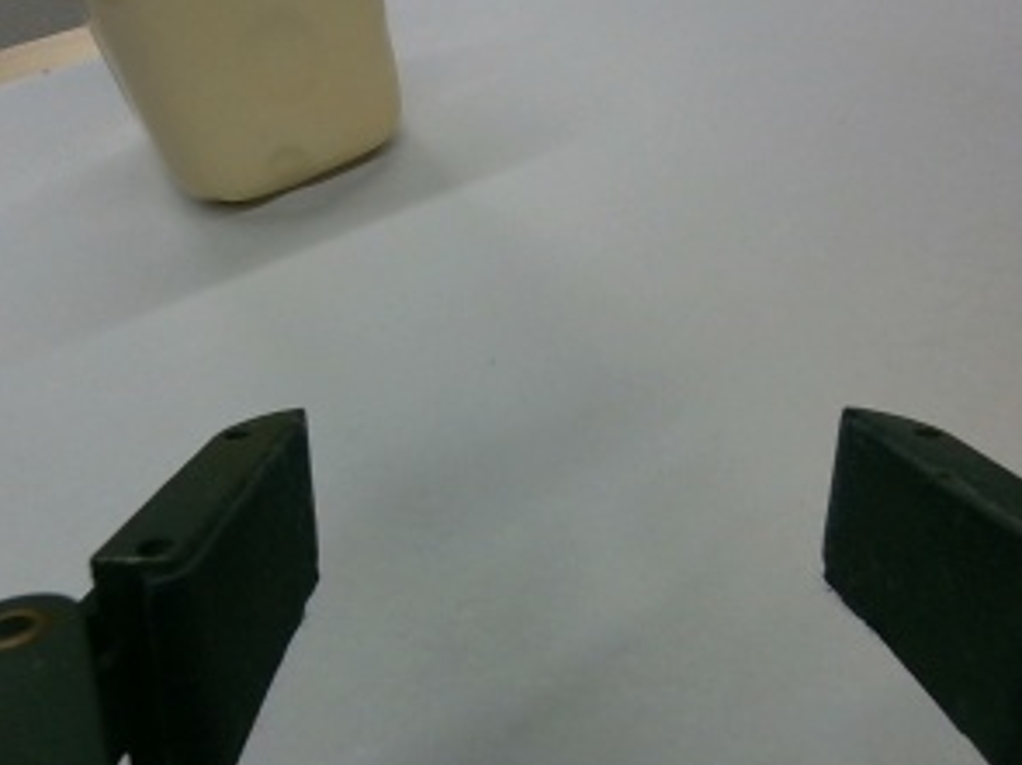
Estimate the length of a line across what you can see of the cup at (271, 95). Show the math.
Actual size ≈ 8.5 cm
Opposite edges: (126, 95), (400, 95)
Size in pixels = 400 - 126 = 274 px
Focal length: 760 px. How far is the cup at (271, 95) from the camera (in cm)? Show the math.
Depth = focal length * actual size / size in pixels = 760 * 8.5 / 274 = 23.6 cm
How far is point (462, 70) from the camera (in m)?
0.305
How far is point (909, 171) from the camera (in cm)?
24.4
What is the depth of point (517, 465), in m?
0.181
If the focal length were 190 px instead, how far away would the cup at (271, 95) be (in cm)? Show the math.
Depth = focal length * actual size / size in pixels = 190 * 8.5 / 274 = 5.9 cm
